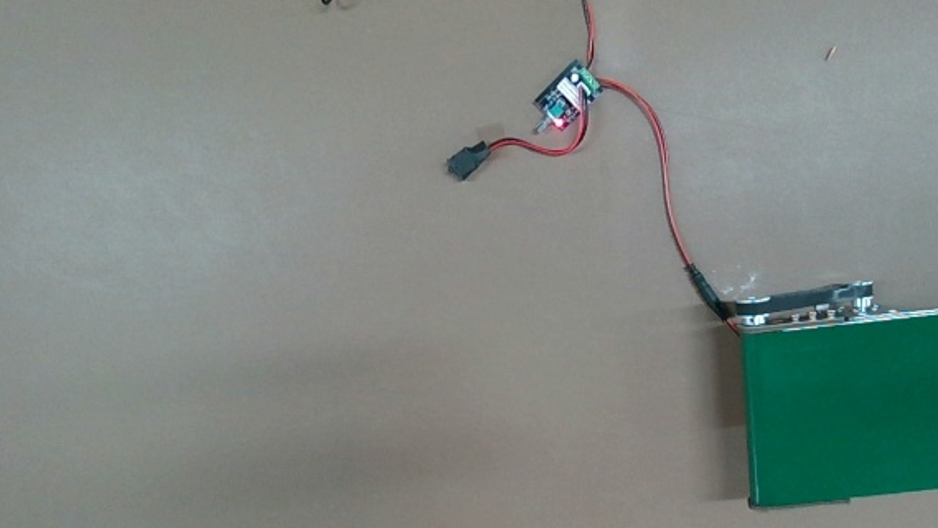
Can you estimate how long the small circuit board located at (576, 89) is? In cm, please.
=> 6.4 centimeters
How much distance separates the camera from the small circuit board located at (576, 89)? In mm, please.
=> 538 millimeters
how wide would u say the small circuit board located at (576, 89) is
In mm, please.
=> 36 millimeters
